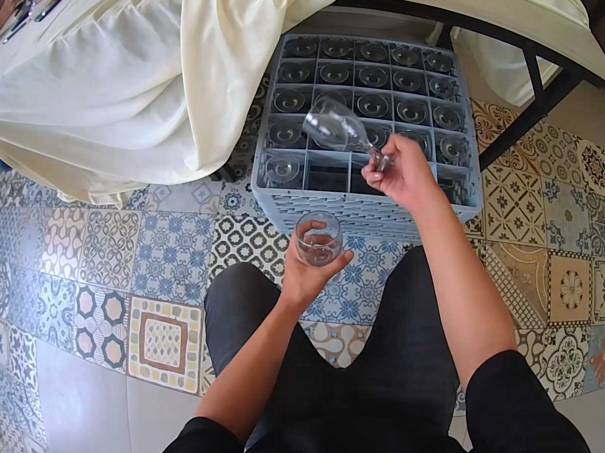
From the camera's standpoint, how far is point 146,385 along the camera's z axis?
0.845 meters

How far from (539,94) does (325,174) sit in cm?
54.9

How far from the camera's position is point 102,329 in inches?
35.35

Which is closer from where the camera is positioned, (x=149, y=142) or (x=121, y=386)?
(x=149, y=142)

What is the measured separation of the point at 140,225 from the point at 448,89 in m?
1.074

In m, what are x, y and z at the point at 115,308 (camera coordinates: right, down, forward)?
(-0.681, 0.281, 0.916)

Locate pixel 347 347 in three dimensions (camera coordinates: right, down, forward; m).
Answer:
(0.132, 0.357, 0.837)

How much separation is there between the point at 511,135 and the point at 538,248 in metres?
0.560

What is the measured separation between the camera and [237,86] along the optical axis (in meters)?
0.412

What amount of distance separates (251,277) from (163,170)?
1.713 ft

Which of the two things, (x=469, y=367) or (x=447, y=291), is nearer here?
(x=469, y=367)

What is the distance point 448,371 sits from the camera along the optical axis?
434 mm

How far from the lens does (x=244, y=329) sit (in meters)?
0.499

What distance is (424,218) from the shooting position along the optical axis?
0.420 m

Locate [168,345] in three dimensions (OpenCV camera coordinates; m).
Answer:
(-0.450, 0.384, 0.879)

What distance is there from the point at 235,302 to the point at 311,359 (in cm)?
18.2

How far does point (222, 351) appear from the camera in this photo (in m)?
0.504

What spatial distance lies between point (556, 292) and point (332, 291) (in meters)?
0.869

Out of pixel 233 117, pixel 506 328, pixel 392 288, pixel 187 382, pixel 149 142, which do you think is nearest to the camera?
pixel 506 328

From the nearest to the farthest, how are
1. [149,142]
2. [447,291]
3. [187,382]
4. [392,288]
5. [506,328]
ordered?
[506,328]
[447,291]
[392,288]
[149,142]
[187,382]

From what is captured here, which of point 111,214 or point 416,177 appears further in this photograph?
point 111,214

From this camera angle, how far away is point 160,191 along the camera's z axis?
102.5cm

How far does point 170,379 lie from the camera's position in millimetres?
849
